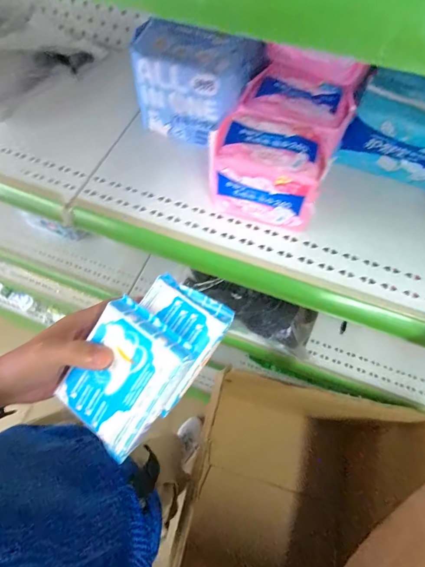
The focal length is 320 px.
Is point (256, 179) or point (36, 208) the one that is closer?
point (256, 179)

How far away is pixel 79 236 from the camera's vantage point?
79.5cm

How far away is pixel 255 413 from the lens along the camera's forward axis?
3.297ft

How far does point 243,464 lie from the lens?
932 millimetres

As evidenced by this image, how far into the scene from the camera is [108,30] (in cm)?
57.2

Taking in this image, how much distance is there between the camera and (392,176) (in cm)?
44.0

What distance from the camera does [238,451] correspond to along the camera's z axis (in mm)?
958

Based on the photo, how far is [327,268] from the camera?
15.32 inches

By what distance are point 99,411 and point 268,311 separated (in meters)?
0.386

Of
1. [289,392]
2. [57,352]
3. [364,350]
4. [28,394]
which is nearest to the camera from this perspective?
[57,352]

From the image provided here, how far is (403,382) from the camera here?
2.103ft

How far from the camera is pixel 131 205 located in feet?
1.421

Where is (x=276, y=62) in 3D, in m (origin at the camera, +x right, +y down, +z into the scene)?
(0.083, -0.284, 0.415)

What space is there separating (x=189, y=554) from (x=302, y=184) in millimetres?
964

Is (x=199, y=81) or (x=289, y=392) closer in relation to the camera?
(x=199, y=81)

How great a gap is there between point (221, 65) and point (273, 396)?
893 mm

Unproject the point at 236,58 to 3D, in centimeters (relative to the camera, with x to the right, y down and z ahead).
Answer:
(2.8, -26.9, 38.7)

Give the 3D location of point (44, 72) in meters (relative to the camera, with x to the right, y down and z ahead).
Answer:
(-0.280, -0.353, 0.539)

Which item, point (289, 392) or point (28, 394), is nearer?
point (28, 394)

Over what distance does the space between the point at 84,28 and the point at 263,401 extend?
3.332 ft

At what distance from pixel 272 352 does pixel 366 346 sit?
19.9cm

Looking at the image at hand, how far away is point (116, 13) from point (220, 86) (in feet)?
1.066

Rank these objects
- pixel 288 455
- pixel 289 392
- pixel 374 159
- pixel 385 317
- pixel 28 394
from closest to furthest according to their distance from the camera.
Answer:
pixel 28 394 → pixel 385 317 → pixel 374 159 → pixel 288 455 → pixel 289 392
